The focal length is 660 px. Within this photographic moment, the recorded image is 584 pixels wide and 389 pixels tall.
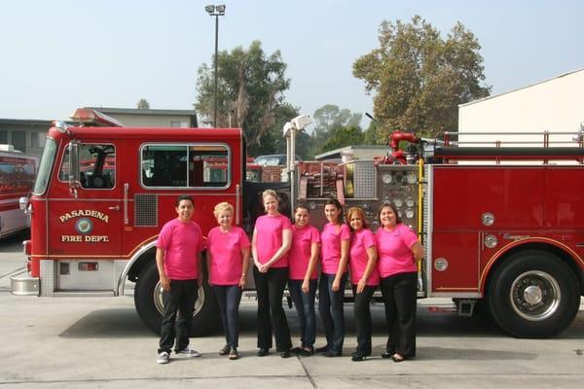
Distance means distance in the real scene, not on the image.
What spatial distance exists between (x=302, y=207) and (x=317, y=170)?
1104 mm

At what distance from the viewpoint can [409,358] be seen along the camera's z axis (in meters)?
6.88

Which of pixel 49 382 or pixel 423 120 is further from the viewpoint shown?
pixel 423 120

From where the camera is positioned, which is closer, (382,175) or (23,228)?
(382,175)

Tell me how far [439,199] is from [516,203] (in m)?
0.91

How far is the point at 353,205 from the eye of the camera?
25.6ft

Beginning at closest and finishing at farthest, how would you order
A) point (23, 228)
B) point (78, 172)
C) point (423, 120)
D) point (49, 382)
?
point (49, 382), point (78, 172), point (23, 228), point (423, 120)

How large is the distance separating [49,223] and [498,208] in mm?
5255

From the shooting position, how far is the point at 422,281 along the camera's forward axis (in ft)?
25.7

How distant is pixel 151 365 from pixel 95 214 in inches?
79.4

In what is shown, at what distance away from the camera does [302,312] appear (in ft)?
22.5

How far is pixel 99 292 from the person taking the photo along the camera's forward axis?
7660 mm

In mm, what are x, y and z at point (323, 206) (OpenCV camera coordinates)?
(374, 144, 7777)

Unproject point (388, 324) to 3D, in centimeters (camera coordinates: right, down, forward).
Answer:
(102, 138, 695)

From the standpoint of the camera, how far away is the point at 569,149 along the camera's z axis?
791 centimetres

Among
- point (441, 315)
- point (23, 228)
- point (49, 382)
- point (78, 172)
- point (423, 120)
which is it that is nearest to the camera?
point (49, 382)

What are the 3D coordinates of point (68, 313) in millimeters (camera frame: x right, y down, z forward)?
(-3208, 1713, 9438)

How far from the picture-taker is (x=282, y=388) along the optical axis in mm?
5844

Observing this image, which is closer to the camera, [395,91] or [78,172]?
[78,172]

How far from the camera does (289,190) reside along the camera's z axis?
8133 millimetres

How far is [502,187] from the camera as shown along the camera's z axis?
25.4 ft

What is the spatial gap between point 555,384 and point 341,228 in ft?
8.21

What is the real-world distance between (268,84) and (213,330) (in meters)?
45.3
